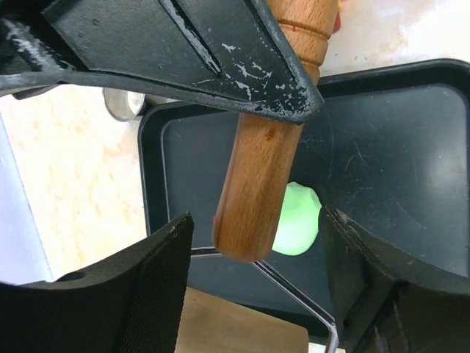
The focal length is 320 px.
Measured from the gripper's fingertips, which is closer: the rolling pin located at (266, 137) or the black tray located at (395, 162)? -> The rolling pin
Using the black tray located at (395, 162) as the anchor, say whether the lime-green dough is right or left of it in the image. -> Left
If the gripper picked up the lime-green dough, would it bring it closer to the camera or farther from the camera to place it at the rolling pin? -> Closer
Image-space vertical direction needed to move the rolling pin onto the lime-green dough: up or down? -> Down
